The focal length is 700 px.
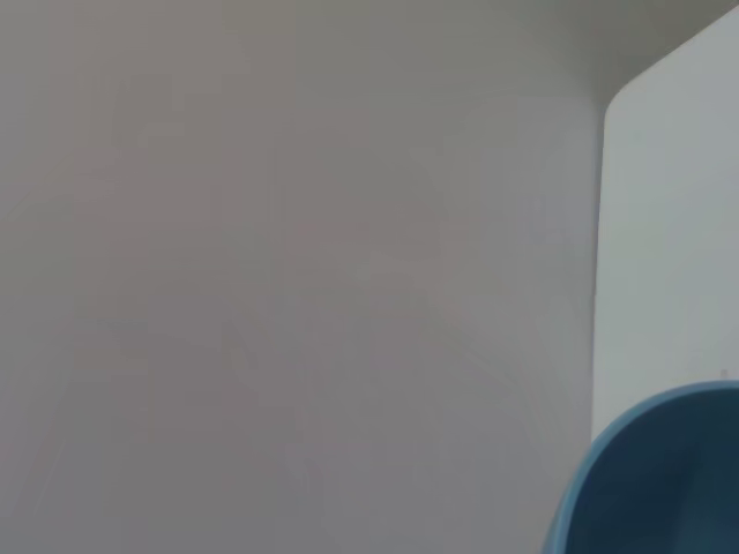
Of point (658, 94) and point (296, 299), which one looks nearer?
point (296, 299)

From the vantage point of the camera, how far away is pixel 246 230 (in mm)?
376

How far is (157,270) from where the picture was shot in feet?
1.109

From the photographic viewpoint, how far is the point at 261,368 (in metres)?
0.352

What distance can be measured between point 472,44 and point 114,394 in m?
0.400

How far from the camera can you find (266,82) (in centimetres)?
42.0

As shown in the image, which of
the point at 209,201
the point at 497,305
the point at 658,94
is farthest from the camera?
the point at 658,94

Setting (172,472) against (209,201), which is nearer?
(172,472)

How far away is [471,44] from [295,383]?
336 mm

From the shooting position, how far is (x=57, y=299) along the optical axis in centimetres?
30.6

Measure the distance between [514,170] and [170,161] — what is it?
0.279m

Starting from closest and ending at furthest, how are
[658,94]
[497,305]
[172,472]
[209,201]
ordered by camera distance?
[172,472]
[209,201]
[497,305]
[658,94]

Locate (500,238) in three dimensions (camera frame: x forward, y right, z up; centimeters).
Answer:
(50.1, 9.9, 3.0)

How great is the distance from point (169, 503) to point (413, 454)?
140 millimetres

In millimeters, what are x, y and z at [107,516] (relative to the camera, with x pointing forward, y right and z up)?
(288, -103, -96)

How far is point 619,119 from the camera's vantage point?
0.652m

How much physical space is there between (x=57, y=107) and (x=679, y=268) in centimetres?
40.5

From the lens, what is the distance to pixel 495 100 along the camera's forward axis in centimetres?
55.6

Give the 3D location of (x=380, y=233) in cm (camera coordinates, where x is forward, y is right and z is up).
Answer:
(43.3, 1.2, 2.9)

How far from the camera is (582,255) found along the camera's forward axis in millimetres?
556

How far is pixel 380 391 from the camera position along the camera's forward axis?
0.390 m

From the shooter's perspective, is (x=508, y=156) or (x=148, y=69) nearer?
(x=148, y=69)

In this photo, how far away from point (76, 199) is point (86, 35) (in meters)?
0.093
